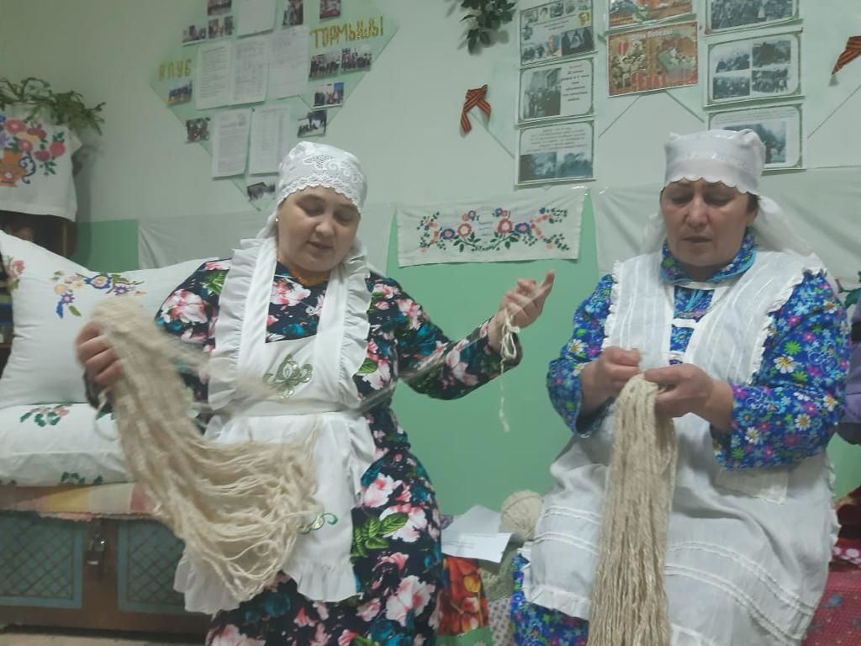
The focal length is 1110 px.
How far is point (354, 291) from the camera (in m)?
2.90
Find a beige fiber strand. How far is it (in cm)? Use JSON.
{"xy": [202, 470], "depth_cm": 254.5}
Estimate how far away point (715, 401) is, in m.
2.46
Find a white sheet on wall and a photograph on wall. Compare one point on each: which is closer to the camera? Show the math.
White sheet on wall: at (236, 228), depth: about 399.8 cm
Photograph on wall: at (652, 59), depth: about 336.4 cm
Depths: 336.4 < 399.8
Closer to the camera: photograph on wall
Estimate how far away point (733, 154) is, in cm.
267.4
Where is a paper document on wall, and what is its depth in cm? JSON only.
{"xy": [288, 62], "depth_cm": 395.0}
